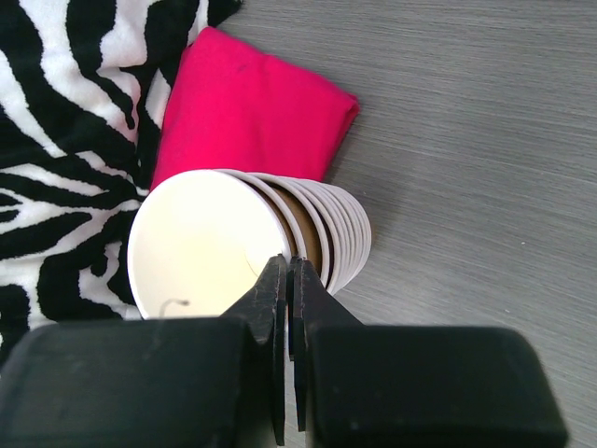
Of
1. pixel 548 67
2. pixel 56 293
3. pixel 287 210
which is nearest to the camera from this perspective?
pixel 287 210

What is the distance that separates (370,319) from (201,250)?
0.791 feet

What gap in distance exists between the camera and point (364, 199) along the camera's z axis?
384mm

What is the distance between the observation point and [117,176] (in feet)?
1.42

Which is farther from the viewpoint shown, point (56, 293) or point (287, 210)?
point (56, 293)

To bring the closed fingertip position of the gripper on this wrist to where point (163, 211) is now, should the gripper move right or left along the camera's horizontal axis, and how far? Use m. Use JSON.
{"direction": "left", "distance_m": 0.063}

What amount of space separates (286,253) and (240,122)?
0.30 m

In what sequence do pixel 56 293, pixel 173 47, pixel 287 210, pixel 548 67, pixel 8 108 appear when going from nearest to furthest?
pixel 287 210
pixel 548 67
pixel 8 108
pixel 56 293
pixel 173 47

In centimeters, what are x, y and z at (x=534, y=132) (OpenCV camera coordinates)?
(21.3, -8.3, 32.8)

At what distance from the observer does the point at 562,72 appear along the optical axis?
0.32 m

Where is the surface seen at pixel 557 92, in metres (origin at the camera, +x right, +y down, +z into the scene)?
(0.229, -0.117, 0.322)

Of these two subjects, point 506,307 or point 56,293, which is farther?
point 56,293

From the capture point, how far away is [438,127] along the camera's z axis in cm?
35.8

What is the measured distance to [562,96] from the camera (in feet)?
1.05

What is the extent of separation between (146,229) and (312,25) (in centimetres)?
33.4

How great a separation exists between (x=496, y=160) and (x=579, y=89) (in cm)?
8.7

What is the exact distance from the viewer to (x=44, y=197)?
37.6 cm

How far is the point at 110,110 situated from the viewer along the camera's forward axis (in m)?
0.39

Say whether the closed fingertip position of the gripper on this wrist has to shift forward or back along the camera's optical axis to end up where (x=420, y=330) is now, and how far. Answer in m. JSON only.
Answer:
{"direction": "back", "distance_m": 0.115}

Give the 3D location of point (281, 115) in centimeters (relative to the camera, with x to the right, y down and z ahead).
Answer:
(-2.0, -11.6, 39.3)

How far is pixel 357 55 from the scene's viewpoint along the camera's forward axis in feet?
1.27

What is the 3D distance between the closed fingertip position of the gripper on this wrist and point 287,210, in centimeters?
2.8

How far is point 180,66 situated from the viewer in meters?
0.45

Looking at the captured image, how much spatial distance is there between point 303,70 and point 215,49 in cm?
11.9

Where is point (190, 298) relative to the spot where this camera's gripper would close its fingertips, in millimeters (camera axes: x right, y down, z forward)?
(-54, 21, 41)

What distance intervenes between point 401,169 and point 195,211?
0.25 m

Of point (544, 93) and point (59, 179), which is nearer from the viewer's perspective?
point (544, 93)
